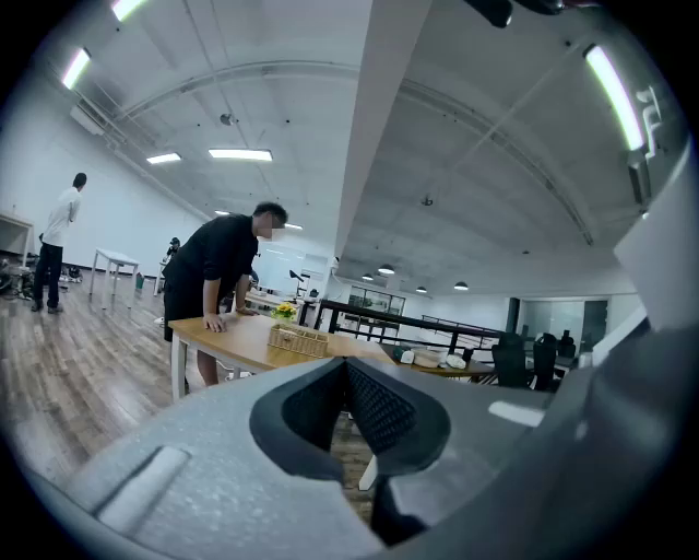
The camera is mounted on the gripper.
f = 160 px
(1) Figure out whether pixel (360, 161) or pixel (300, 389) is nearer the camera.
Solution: pixel (300, 389)
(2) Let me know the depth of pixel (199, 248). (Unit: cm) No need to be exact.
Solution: around 79 cm
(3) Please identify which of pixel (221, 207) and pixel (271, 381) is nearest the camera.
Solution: pixel (271, 381)
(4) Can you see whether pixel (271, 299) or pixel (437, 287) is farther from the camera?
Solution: pixel (437, 287)
